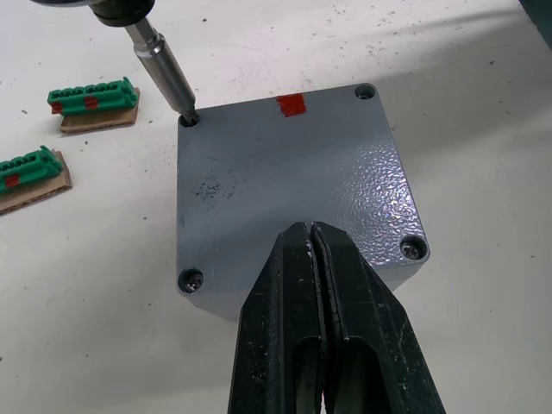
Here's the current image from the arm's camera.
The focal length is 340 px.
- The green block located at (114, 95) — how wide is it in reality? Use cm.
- 1.6 cm
